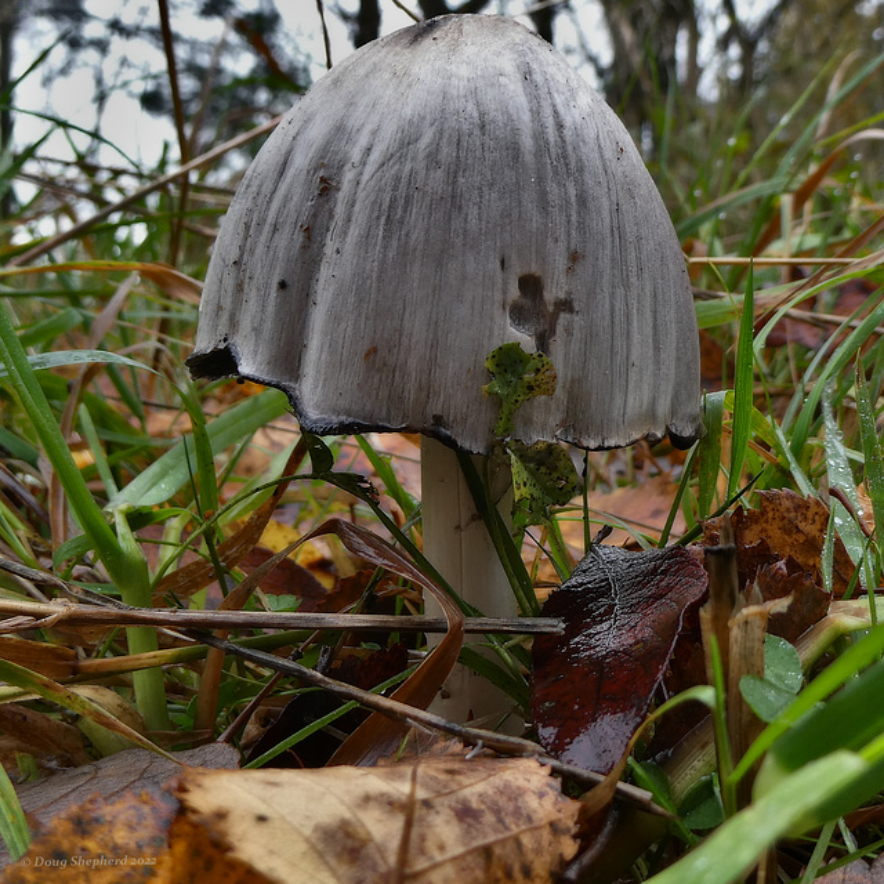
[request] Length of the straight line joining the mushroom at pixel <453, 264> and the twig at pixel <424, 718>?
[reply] Around 5.3 centimeters
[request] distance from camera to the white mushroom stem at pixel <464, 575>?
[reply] Around 18.5 centimeters
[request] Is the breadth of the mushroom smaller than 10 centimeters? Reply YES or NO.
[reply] YES
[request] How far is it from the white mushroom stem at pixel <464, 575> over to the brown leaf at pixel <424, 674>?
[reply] Around 3.1 centimeters
